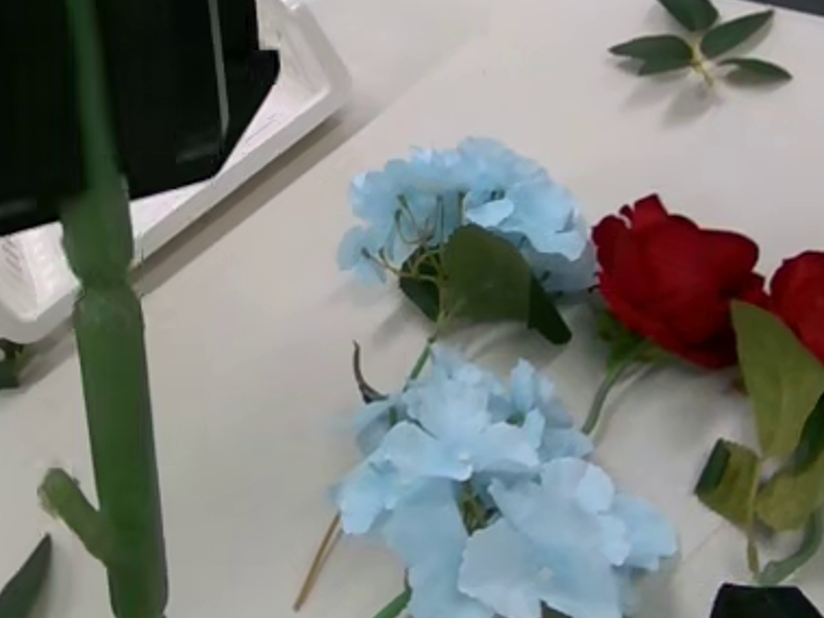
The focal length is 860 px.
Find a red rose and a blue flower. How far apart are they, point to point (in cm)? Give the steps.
Red rose: pixel (675, 283), depth: about 41.5 cm
Blue flower: pixel (477, 497), depth: about 35.5 cm
Offset across the image: about 13.6 cm
Depth offset = 41.5 - 35.5 = 6.0 cm
Straight-line distance = sqrt(offset across the image^2 + depth offset^2) = sqrt(13.6^2 + 6.0^2) = 14.9 cm
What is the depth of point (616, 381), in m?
0.452
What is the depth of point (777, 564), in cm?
35.0
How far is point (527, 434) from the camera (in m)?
0.384
